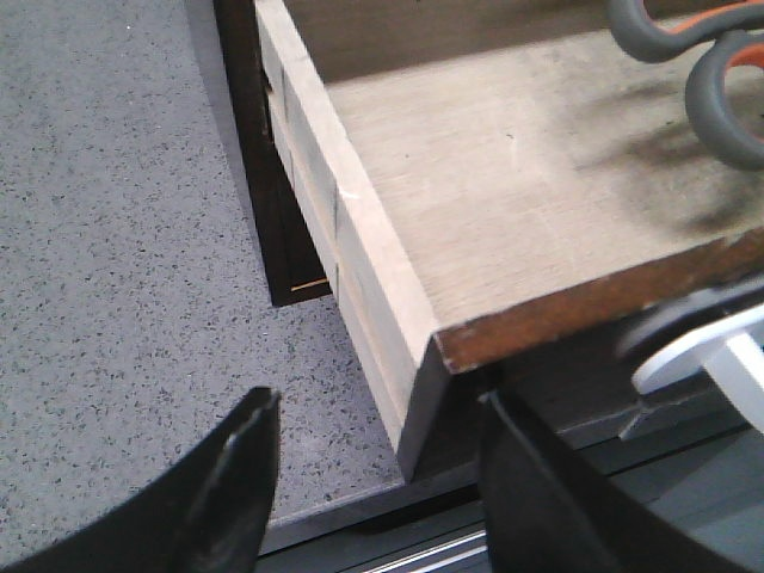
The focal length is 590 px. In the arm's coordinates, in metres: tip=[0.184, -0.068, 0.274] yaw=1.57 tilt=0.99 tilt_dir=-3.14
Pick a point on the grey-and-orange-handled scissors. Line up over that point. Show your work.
Grey-and-orange-handled scissors: at (706, 60)
Spot straight below the gripper: below the picture
Error right in the picture ≈ 0.102 m
Error up in the picture ≈ 0.123 m
Picture right, in the arm's axes = (cos(yaw), sin(yaw)) = (cos(1.57), sin(1.57)) = (0.001, 1.000)
Picture up, in the arm's axes = (-sin(yaw), cos(yaw)) = (-1.000, 0.001)
Move = error right × picture right + error up × picture up = 0.102 × (0.001, 1.000) + 0.123 × (-1.000, 0.001) = (-0.123, 0.102) m
New position = tip + move = (0.184, -0.068) + (-0.123, 0.102) = (0.061, 0.034) m
Length of the move = √((-0.123)² + 0.102²) = 0.160 m
Lined up before the move (within 0.02 m)? 0.160 ≥ 0.02, so no
